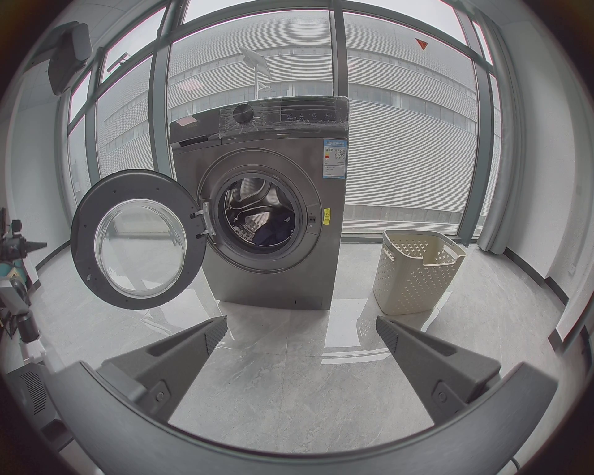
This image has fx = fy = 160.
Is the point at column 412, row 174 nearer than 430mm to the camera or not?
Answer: No
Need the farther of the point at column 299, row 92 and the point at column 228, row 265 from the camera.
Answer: point at column 299, row 92
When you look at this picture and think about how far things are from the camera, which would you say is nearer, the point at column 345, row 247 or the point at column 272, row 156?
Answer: point at column 272, row 156
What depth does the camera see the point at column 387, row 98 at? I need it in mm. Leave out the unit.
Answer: 819
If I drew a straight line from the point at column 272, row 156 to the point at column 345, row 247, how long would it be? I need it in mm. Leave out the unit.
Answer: 999
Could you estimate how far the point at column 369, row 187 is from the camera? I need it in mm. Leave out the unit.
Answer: 1159
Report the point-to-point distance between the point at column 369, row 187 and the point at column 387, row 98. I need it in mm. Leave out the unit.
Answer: 690
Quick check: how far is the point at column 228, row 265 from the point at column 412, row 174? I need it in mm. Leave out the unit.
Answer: 1426
